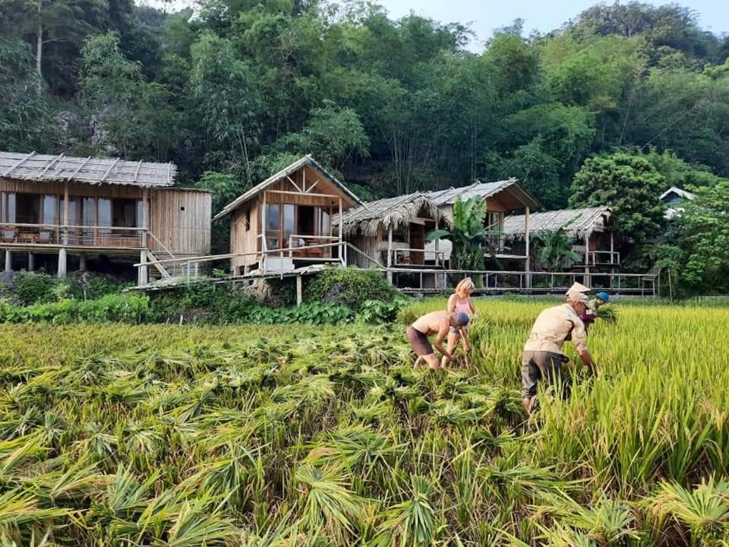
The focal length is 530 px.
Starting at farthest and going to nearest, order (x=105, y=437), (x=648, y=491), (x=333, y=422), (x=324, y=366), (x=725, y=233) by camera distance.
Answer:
1. (x=725, y=233)
2. (x=324, y=366)
3. (x=333, y=422)
4. (x=105, y=437)
5. (x=648, y=491)

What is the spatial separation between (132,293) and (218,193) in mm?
7478

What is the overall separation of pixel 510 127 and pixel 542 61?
11.2 meters

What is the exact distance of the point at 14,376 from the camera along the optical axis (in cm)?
569

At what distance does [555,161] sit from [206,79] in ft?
57.4

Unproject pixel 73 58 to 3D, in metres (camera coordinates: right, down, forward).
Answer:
(-15.38, -11.33, 27.86)

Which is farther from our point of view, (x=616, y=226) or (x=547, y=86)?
(x=547, y=86)

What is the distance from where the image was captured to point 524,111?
28.3 meters

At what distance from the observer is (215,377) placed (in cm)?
560

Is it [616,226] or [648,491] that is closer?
[648,491]

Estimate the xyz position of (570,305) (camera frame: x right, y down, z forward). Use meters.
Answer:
(1.91, 0.29, 4.89)

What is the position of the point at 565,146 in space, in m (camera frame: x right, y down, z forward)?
(10.65, -6.74, 27.97)

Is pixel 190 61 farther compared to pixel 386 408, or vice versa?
pixel 190 61

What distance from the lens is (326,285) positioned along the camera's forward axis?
44.2ft

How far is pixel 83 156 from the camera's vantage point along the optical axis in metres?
22.5

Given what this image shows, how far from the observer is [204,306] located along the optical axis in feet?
46.1

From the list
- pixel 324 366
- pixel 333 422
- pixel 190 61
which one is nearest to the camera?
pixel 333 422

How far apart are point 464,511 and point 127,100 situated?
25.4 m

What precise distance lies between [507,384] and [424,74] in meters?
26.2

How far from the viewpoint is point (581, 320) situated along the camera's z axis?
4.86 metres

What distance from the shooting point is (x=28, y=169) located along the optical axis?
53.1 feet

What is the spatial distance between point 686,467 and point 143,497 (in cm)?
343

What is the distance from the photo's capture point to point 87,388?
5371 millimetres
